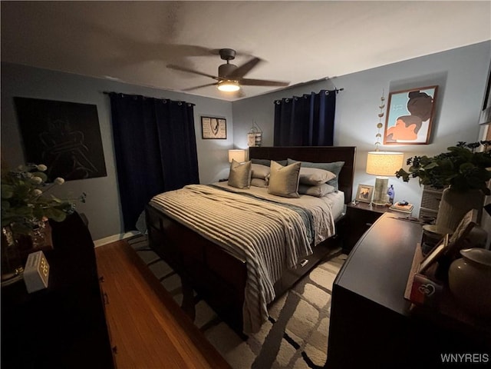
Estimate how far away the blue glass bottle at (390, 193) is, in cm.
242.8
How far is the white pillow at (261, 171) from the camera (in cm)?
311.3
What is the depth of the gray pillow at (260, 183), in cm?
302.7
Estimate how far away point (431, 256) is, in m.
0.736
